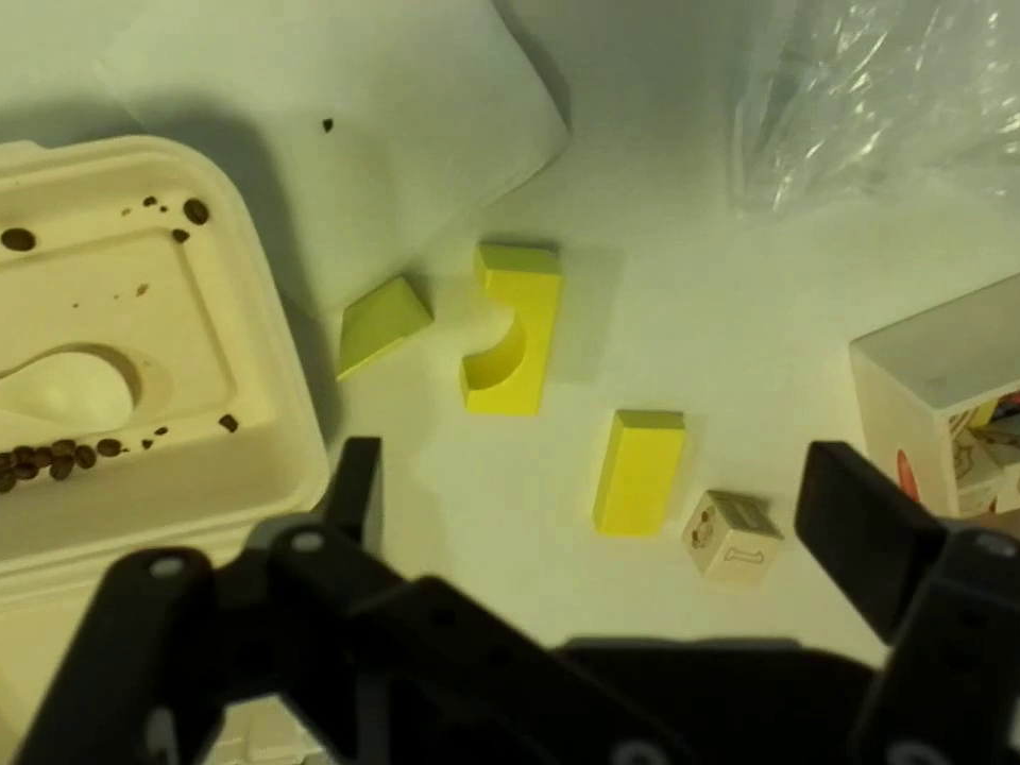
(1) Need to know the nearer one: the tan cube near (735, 537) or the takeaway tray near (266, 286). Tell me briefly.
Solution: Should be the takeaway tray.
(2) If you stretched a string from the white napkin near (394, 118) straight to the takeaway tray near (266, 286), how long would it be? Roughly is fine. Tell me briefly.
Solution: ~78 mm
(3) Which one's nearer, the flat slab near (640, 478) or the round notch near (537, 330)? Answer in a sentence.
Solution: The round notch sits closer.
(4) Can I get the width of the flat slab near (640, 478)? Roughly is fine. Tell me briefly.
Solution: Looks like 35 mm.
(5) I want to know how far the small wooden box near (905, 425) is from the camera. Roughly is fine. Answer in a sentence.
Solution: The camera is 321 mm from the small wooden box near (905, 425).
